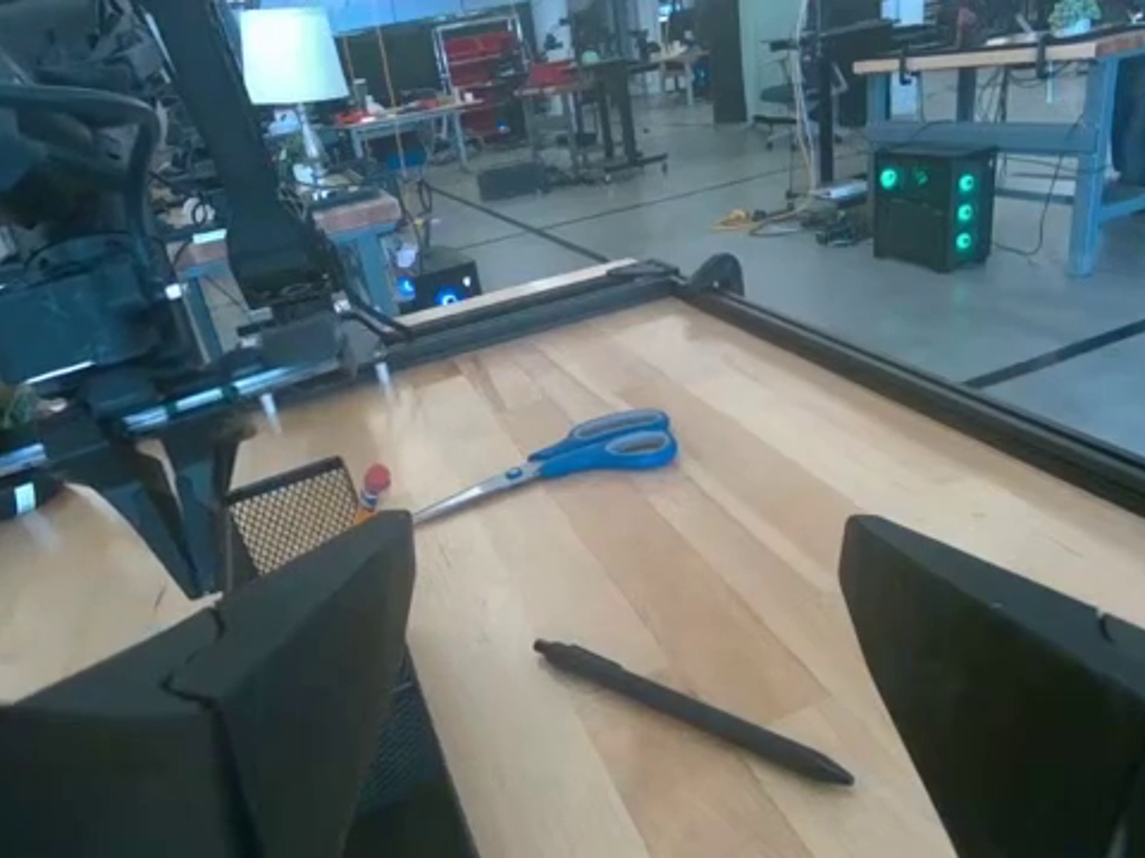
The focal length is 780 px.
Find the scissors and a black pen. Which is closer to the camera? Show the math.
Scissors: pixel (619, 442), depth ~ 52.0 cm
Black pen: pixel (571, 656), depth ~ 34.9 cm
Compare the depths: 34.9 < 52.0
Answer: black pen
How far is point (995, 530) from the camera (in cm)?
38.9
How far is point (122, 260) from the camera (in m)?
0.28
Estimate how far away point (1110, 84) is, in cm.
276.4
